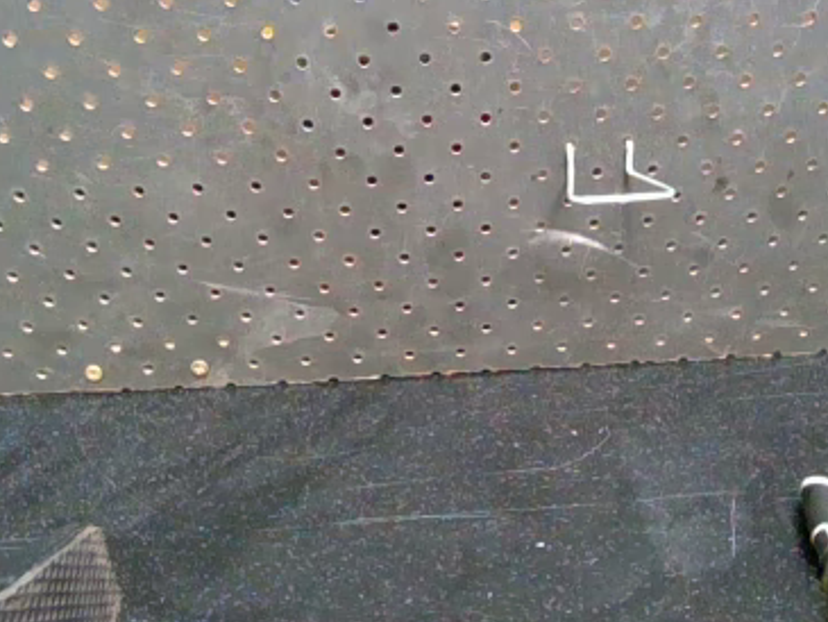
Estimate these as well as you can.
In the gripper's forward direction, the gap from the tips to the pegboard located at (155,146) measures 9.2 inches.
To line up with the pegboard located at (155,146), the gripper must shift left.
